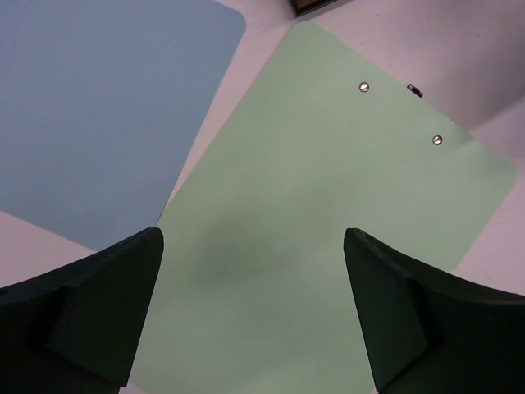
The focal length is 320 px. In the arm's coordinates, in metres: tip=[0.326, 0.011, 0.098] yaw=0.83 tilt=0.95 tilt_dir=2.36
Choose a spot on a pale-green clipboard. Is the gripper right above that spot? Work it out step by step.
Pale-green clipboard: pixel (316, 158)
Going straight down, the gripper lands at: (249, 230)
Offset right in the picture ≈ 0.053 m
Offset up in the picture ≈ 0.058 m
Picture right, in the arm's axes = (cos(yaw), sin(yaw)) = (cos(0.83), sin(0.83)) = (0.675, 0.738)
Picture up, in the arm's axes = (-sin(yaw), cos(yaw)) = (-0.738, 0.675)
Move = offset right × picture right + offset up × picture up = 0.053 × (0.675, 0.738) + 0.058 × (-0.738, 0.675) = (-0.007, 0.078) m
Target = tip + move = (0.326, 0.011) + (-0.007, 0.078) = (0.319, 0.089) m
Distance to move = √((-0.007)² + 0.078²) = 0.078 m
Lined up (within 0.02 m)? 0.078 ≥ 0.02, so no
